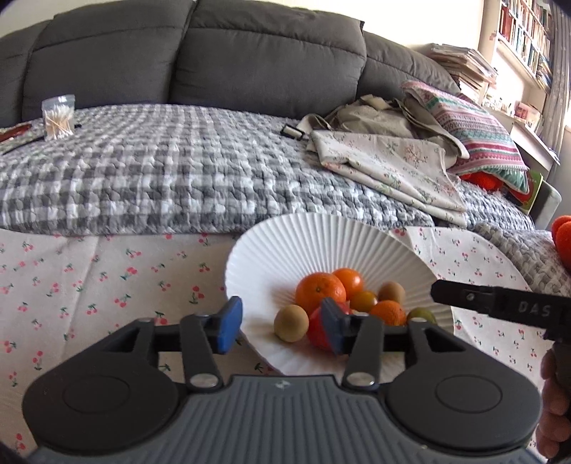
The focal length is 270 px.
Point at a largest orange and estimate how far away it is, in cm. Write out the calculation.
Location: (320, 286)
Edges: (295, 300), (342, 282)
Apparent size = √((342 − 295)² + (300 − 282)²) = 50 px
Real size ≈ 4.2 cm
Depth = focal length × real size / apparent size = 270 × 4.2 / 50 = 22.7 cm
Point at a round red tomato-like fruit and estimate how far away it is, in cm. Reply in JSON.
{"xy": [316, 334], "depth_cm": 17.8}
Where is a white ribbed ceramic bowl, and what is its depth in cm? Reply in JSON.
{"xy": [280, 250], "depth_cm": 26.0}
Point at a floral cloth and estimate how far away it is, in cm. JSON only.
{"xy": [407, 170], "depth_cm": 48.8}
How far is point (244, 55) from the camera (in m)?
0.627
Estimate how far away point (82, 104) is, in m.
0.536
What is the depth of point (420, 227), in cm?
36.3
